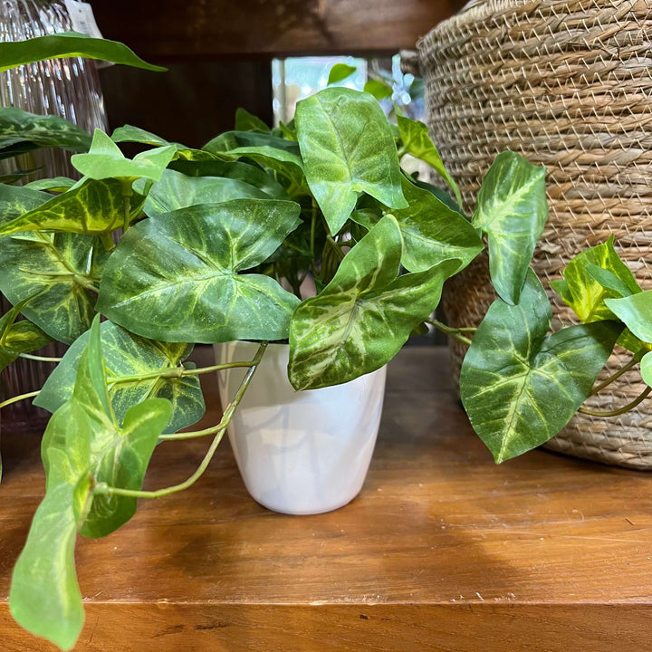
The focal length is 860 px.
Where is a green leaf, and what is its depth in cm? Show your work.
Location: (56, 534)
Edges: (43, 636), (72, 402)
Size in the image = √((72 − 43)² + (636 − 402)²) = 236 px
Real size ≈ 11.5 cm
Distance from the camera = focal length × real size / size in the image = 860 × 11.5 / 236 = 41.9 cm
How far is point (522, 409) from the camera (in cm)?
54.6
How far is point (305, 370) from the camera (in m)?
0.501
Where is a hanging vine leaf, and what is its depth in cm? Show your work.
Location: (201, 273)
Edges: (100, 297), (297, 225)
Size in the image = √((297 − 100)² + (297 − 225)²) = 210 px
Real size ≈ 12.4 cm
Distance from the camera = focal length × real size / size in the image = 860 × 12.4 / 210 = 50.8 cm
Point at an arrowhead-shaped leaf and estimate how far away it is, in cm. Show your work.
Location: (71, 498)
Edges: (36, 634), (99, 321)
Size in the image = √((99 − 36)² + (634 − 321)²) = 319 px
Real size ≈ 16.4 cm
Distance from the camera = focal length × real size / size in the image = 860 × 16.4 / 319 = 44.2 cm
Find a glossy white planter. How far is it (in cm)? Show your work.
Location: (299, 432)
Edges: (215, 350), (359, 490)
Size in the image = √((359 − 215)² + (490 − 350)²) = 201 px
Real size ≈ 14.2 cm
Distance from the camera = focal length × real size / size in the image = 860 × 14.2 / 201 = 60.8 cm
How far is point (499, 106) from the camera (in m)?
0.692
